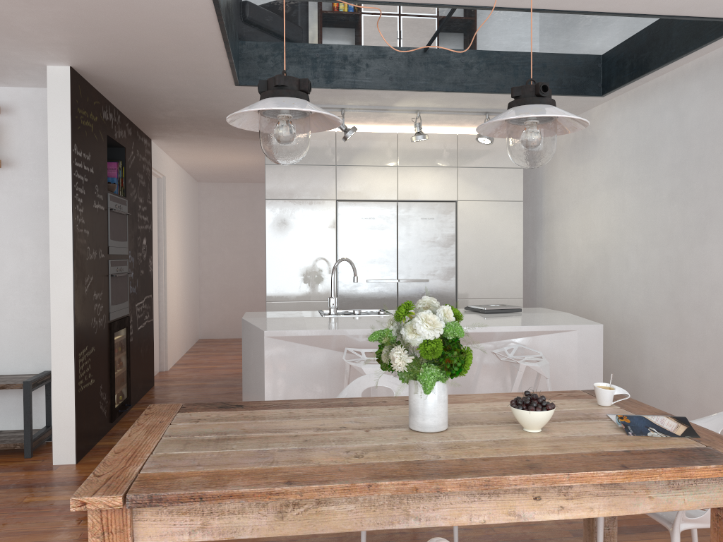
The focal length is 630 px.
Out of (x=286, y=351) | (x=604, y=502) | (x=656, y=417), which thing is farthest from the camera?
(x=286, y=351)

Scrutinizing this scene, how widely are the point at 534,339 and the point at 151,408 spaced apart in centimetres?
245

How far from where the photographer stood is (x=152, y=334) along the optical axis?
6.32m

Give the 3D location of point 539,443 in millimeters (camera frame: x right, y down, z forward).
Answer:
(546, 528, 1916)

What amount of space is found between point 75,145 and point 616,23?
11.7 ft

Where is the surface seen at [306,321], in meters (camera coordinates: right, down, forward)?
(-0.35, 0.33, 4.05)

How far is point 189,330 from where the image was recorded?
353 inches

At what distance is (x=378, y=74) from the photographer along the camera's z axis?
4456mm

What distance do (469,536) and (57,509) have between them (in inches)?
83.0

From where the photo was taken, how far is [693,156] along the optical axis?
3.85 meters

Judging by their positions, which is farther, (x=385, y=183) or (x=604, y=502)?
(x=385, y=183)

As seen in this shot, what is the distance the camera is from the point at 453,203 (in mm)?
5814

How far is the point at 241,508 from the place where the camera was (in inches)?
62.9

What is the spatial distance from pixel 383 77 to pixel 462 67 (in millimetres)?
586

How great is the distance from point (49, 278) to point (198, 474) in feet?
11.0

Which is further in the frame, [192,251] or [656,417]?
[192,251]

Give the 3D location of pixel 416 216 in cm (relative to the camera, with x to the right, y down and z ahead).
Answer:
(51, -50, 577)

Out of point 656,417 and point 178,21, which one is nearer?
point 656,417

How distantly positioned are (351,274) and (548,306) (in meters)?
1.90

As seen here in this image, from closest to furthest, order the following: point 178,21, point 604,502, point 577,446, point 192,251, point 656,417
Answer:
point 604,502 < point 577,446 < point 656,417 < point 178,21 < point 192,251

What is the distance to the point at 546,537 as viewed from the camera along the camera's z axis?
2.91 metres

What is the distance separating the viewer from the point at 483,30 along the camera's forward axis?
164 inches

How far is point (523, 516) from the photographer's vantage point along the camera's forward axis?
1.70 meters
